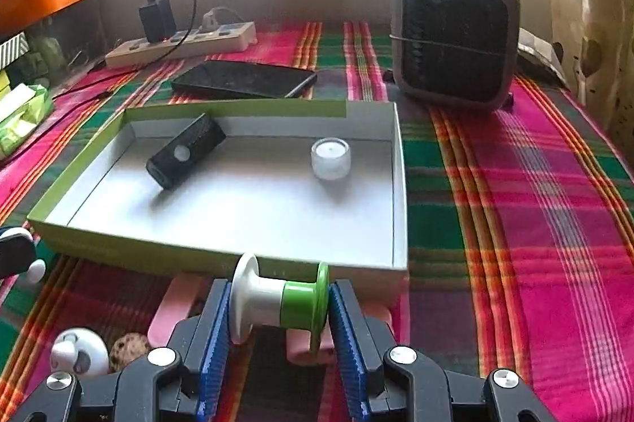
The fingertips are 4.6 cm off the table.
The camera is 16.1 cm above the table.
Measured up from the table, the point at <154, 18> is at 6.6 cm.
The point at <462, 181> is 0.0 cm above the table.
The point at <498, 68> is 5.5 cm above the table.
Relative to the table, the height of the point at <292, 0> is 3.7 cm.
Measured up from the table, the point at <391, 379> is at 7.6 cm.
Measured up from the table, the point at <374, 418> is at 8.0 cm.
